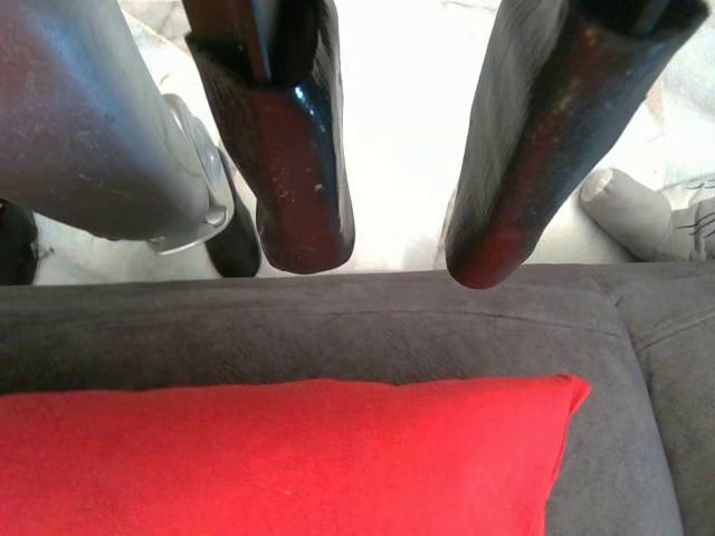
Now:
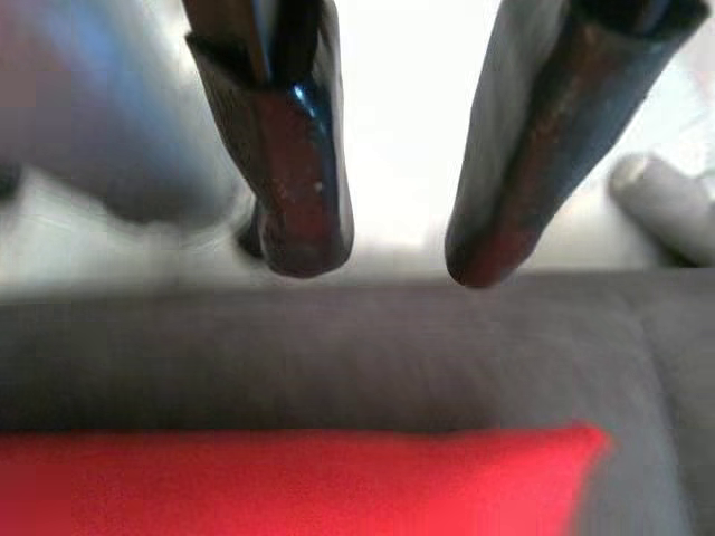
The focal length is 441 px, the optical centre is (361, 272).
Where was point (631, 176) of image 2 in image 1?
[598, 191]
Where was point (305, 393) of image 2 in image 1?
[309, 344]
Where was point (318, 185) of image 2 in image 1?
on the gripper
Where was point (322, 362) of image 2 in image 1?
[324, 317]
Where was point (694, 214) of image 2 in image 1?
[659, 225]
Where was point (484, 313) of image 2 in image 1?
hidden
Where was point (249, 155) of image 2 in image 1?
on the gripper
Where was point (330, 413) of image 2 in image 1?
[334, 362]
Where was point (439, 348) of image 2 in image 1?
[437, 307]
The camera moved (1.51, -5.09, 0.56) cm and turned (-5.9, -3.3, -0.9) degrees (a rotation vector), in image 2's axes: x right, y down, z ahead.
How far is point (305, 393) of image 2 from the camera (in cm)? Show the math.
Same point in image 1: (309, 344)
Lens distortion: small
Without the rotation = (309, 344) rotated by (5.9, 3.3, 0.9) degrees = (334, 297)
Parallax in y = 297 - 393 = -96 px
Pixels from centre = 297 - 272 = 25 px
Depth = (focal length * move down - pixels from centre * move ahead) / parallax = (441 * (-5.09) - 25 * 0.56) / (-96) = (-2244.69 - 14) / (-96) = -2258.69 / (-96) = 23.5 cm
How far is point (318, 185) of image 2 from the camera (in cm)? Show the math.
Same point in image 1: it moves with the camera, so can't triangulate
Estimated depth: about 6.5 cm
